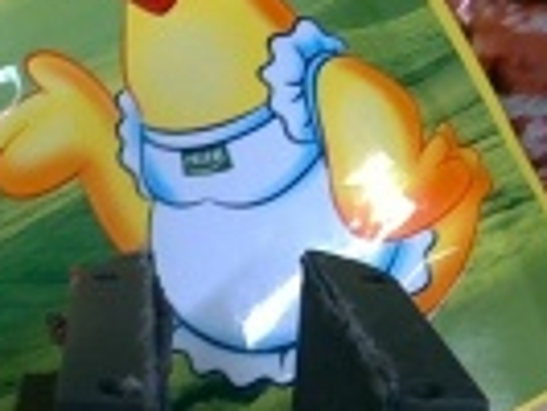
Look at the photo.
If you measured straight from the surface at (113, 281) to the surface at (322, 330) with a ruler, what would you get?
2.2 centimeters
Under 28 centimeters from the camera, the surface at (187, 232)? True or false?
True
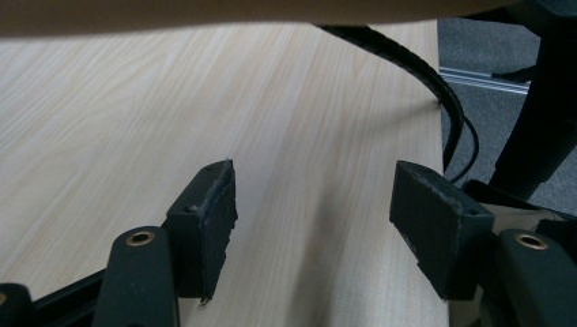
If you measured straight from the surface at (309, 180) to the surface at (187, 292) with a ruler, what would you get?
11.8 centimeters
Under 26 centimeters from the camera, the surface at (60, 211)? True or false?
True
